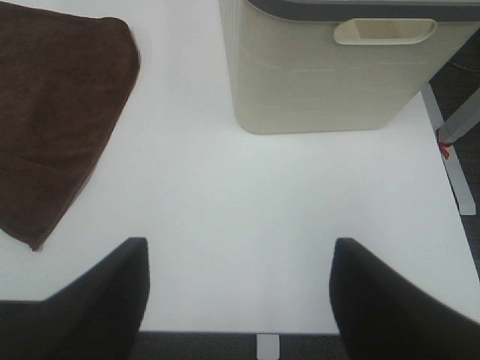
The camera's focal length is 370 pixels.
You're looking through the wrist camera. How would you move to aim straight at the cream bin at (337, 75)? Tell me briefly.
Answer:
Approximately 0.104 m right and 0.023 m up.
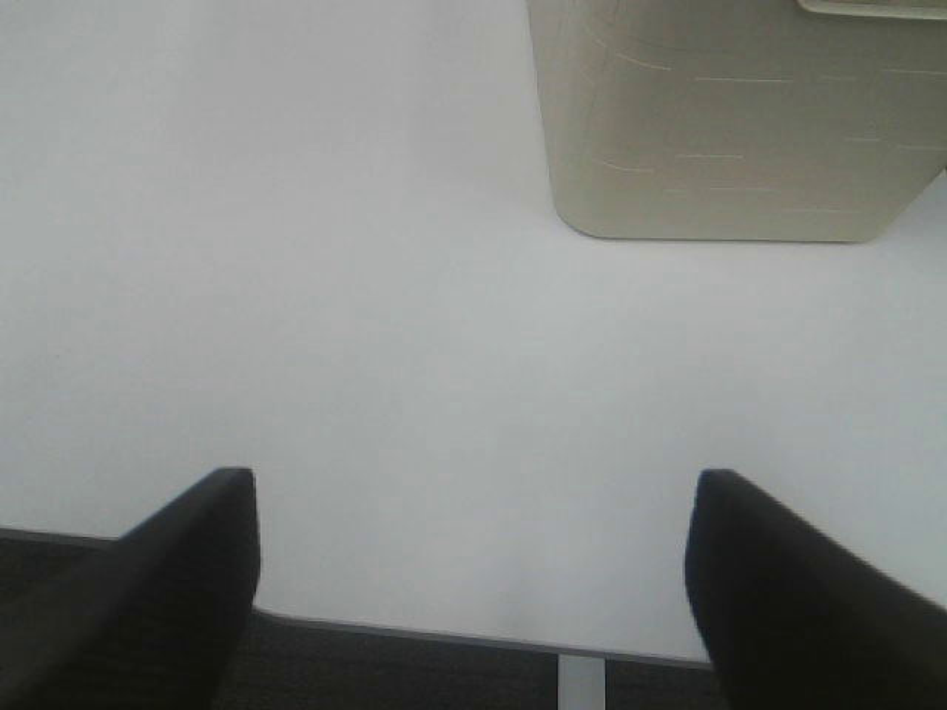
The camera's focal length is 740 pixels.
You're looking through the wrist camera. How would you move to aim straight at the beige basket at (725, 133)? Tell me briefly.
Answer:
Approximately 0.133 m right and 0.031 m up.
